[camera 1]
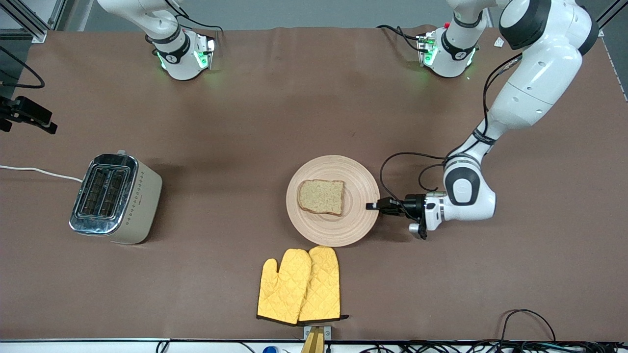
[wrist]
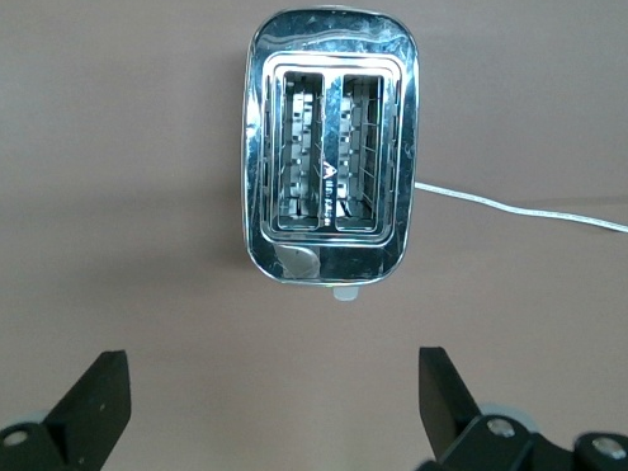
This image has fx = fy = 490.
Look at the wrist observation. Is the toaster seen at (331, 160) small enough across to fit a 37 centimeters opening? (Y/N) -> Y
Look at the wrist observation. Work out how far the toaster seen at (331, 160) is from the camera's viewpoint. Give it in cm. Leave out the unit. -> 44
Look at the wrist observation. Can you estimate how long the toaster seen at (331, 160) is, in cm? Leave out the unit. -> 25
